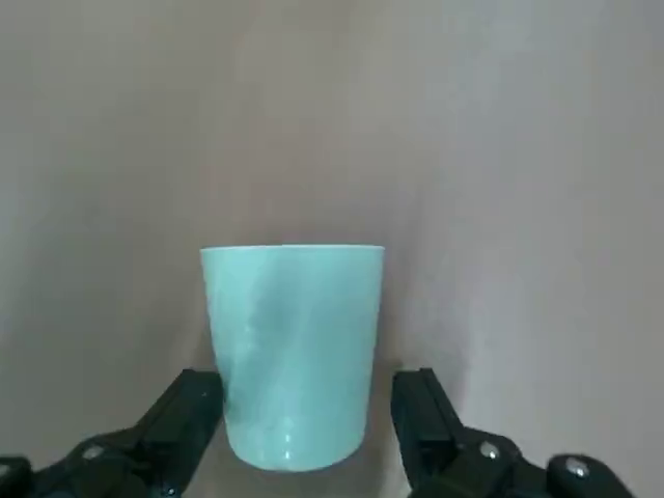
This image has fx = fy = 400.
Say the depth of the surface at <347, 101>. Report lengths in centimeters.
About 22.3 centimeters.
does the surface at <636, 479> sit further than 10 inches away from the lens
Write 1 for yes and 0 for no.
0
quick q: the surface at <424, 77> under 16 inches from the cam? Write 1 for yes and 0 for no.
1
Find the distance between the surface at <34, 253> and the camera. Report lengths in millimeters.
About 222 millimeters.
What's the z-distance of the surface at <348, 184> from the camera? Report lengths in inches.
About 8.5 inches.
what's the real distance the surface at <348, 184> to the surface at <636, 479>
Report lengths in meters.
About 0.194 meters.
